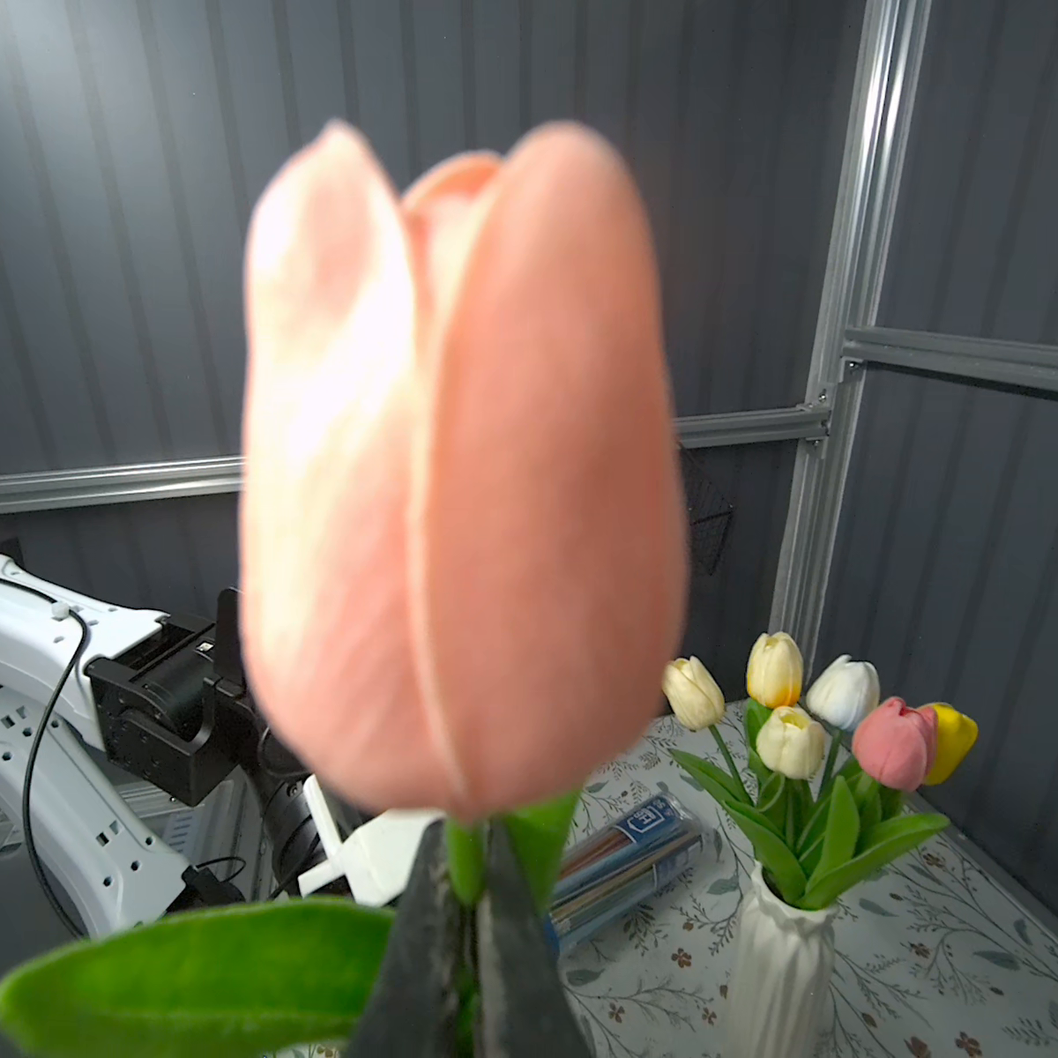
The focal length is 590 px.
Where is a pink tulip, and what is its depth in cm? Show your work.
Pixel: (897, 733)
Opposite edges: (881, 782), (908, 707)
Span in the image = sqrt((908 - 881)^2 + (782 - 707)^2) = 80 px
True span ≈ 4.1 cm
Distance = focal length * true span / span in the image = 590 * 4.1 / 80 = 30.2 cm
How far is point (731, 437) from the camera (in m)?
0.730
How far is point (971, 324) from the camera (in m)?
0.570
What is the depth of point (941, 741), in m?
0.327
